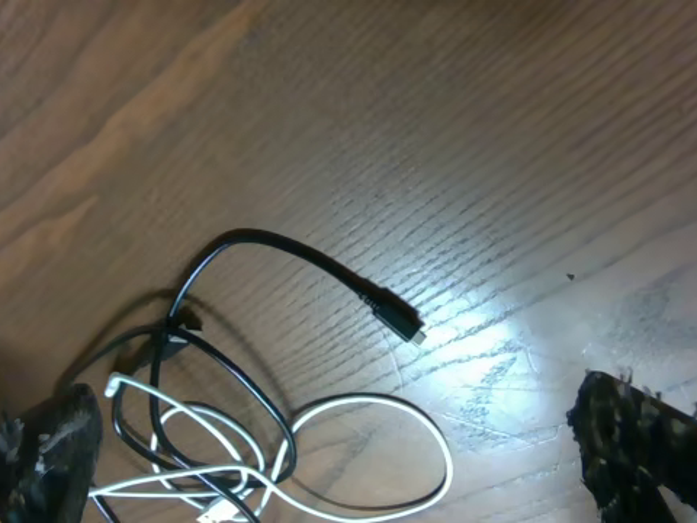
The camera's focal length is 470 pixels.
**Question:** How far from the camera would you say the spot at (568,408) is (cm)?
**Answer:** It's 22.9 cm away.

**Question:** As seen in the photo, which lies farther from the camera: the spot at (619,118) or the spot at (407,347)?
**Answer:** That would be the spot at (407,347).

**Question:** how far between the spot at (196,159) and the spot at (619,118)
(in cm)
**Answer:** 17.1 cm or so.

**Question:** how far between the spot at (568,408) and the spot at (687,275)
(in cm)
**Answer:** About 7.9 cm, straight-line.

**Question:** The spot at (687,275) and the spot at (598,44): which is further from the camera?
**Answer:** The spot at (687,275) sits farther back.

